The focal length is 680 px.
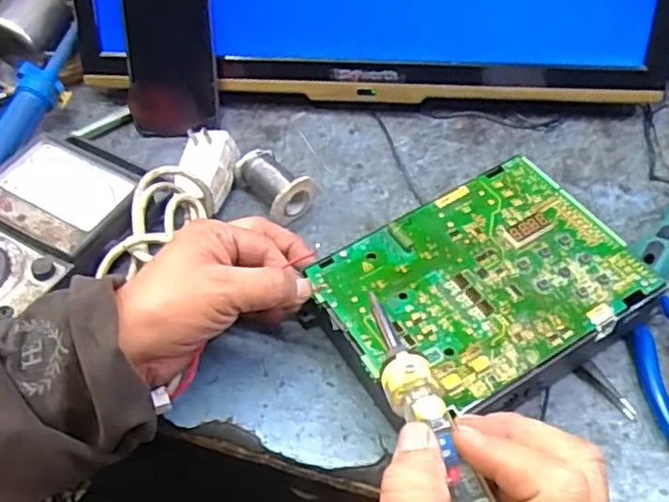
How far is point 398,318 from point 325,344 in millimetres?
75

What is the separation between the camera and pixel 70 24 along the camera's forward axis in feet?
2.049

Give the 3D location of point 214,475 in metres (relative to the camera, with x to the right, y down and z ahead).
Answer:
(-0.215, 0.401, 1.206)

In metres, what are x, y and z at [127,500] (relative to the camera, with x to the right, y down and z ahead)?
(-0.367, 0.441, 1.191)

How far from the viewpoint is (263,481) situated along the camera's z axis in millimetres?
1192

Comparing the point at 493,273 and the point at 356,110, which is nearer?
the point at 493,273

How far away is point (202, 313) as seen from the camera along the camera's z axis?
0.404 metres

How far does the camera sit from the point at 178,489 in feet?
3.948

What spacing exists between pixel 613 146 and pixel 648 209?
81 millimetres

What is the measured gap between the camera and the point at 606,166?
606mm

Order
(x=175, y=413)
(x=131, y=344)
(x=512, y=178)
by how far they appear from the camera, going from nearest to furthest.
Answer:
(x=131, y=344) < (x=175, y=413) < (x=512, y=178)

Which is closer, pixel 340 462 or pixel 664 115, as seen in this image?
pixel 340 462

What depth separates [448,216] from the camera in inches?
19.42

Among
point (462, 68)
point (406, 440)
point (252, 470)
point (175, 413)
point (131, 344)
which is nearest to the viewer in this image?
point (406, 440)

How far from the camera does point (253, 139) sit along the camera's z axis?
62.5cm

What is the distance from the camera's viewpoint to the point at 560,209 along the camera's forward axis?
19.19 inches

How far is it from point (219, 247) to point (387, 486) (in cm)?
21.8

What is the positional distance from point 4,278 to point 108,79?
0.232 meters

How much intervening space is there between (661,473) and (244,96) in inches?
17.97

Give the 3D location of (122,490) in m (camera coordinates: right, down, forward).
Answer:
(-0.377, 0.425, 1.196)

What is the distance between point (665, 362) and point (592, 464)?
257 mm

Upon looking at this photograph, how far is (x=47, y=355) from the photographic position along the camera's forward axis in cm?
38.4

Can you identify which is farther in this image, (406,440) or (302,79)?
(302,79)
